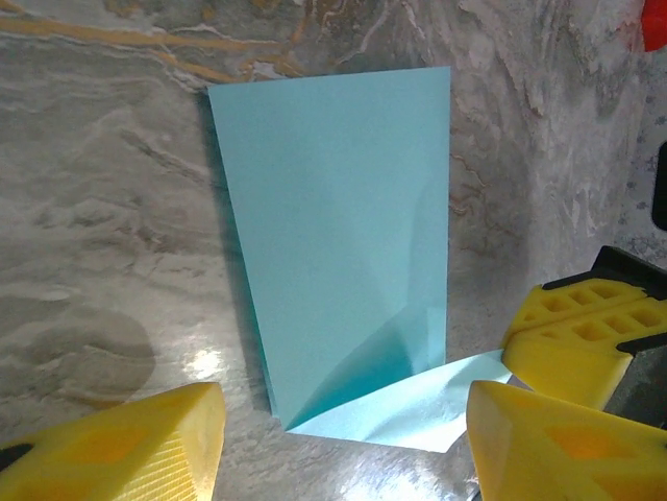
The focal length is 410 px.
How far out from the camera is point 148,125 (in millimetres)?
85

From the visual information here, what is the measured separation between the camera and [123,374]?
0.092 meters

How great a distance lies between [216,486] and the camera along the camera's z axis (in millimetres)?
119

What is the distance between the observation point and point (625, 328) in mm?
152

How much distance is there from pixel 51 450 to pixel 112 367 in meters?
0.027

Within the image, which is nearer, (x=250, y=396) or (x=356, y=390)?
(x=250, y=396)

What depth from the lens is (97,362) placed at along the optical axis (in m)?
0.087

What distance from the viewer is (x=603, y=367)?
0.140 metres

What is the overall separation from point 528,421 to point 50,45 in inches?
4.15

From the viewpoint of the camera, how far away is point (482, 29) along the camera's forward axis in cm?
17.6

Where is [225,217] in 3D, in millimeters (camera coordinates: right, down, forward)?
(-28, -8, 103)

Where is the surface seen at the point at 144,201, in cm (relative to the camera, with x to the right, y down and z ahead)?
(-4.2, -1.1, 8.7)

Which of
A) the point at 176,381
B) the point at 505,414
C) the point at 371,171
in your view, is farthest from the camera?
the point at 371,171

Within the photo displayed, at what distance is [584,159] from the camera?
34.1 cm

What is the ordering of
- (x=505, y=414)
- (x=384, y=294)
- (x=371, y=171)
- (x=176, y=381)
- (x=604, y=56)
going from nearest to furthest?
1. (x=505, y=414)
2. (x=176, y=381)
3. (x=371, y=171)
4. (x=384, y=294)
5. (x=604, y=56)

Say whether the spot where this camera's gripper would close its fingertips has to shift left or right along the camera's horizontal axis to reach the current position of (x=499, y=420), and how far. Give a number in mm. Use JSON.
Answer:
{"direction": "right", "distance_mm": 29}

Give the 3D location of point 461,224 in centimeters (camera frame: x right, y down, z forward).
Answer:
(6.0, -1.3, 19.9)

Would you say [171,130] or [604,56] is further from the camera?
[604,56]

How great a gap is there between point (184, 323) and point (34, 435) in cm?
3.8

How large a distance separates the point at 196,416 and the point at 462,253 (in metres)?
0.160

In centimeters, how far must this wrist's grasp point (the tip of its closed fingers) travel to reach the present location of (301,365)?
4.1

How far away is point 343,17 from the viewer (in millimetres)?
117

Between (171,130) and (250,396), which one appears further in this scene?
(250,396)

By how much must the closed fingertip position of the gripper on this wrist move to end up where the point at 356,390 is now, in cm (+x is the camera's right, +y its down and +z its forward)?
(0.6, 1.8, 6.2)

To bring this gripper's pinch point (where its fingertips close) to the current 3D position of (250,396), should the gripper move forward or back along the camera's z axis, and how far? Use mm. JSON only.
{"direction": "forward", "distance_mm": 28}

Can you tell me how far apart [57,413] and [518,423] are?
3.54 inches
